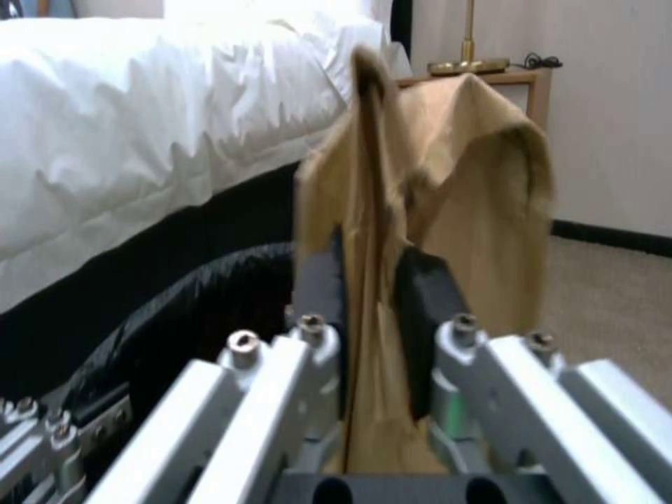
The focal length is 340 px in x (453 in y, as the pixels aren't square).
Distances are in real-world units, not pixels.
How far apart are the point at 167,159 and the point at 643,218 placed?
1.348 metres

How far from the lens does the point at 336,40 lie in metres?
0.857

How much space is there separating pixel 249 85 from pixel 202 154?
0.164 meters

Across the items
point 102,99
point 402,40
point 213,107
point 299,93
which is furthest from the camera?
point 402,40

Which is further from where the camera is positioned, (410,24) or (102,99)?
(410,24)

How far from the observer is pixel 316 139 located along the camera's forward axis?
0.853 meters

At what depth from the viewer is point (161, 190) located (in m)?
0.538

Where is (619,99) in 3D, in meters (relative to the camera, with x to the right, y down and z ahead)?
(0.869, -0.355, 1.039)

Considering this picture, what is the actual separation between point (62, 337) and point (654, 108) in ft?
4.895

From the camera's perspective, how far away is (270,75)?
0.717 meters

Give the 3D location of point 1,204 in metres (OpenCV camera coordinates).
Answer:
(-0.375, -0.041, 0.380)

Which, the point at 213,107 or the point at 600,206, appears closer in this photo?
the point at 213,107

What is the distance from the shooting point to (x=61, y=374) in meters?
0.513

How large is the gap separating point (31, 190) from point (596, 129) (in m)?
1.402

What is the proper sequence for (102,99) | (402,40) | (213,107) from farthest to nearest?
(402,40)
(213,107)
(102,99)

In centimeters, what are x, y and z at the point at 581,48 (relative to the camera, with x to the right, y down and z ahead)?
(77.3, -48.6, 106.6)

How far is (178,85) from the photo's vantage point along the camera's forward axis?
549 millimetres

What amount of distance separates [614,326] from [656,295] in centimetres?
20.0

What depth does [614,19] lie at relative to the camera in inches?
39.63

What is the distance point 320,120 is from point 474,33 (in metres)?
0.760

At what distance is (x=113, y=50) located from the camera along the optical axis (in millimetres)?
482

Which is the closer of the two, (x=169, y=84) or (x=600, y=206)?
(x=169, y=84)

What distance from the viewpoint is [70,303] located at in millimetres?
500
